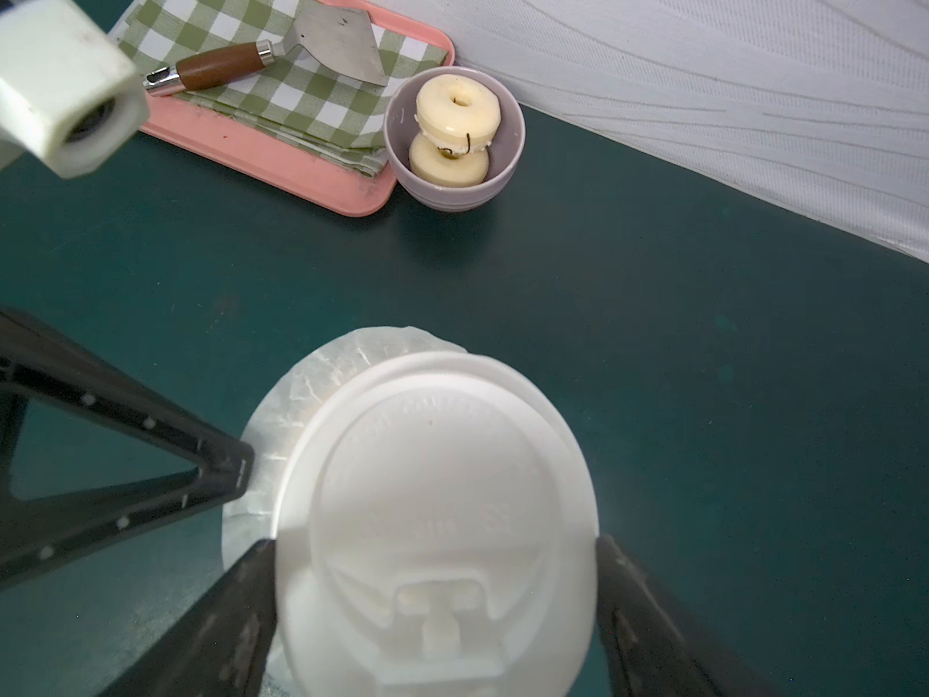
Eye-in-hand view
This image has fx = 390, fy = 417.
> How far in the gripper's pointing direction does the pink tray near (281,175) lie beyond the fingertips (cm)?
34.4 cm along the approach axis.
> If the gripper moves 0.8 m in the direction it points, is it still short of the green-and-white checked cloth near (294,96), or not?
no
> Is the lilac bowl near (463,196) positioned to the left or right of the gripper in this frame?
From what I can see, right.
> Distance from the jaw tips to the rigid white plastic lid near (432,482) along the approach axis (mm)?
Estimated 14 mm.
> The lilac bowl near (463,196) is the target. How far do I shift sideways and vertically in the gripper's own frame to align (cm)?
Move the gripper 3.2 cm right and 4.5 cm up.
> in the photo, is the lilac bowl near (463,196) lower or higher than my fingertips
In the photo, the lilac bowl near (463,196) appears higher than the fingertips.
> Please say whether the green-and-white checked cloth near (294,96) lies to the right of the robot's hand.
no
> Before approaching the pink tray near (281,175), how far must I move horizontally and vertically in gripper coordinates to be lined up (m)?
The sideways and vertical offset from the gripper's axis to the pink tray near (281,175) is 0.138 m left and 0.055 m up.
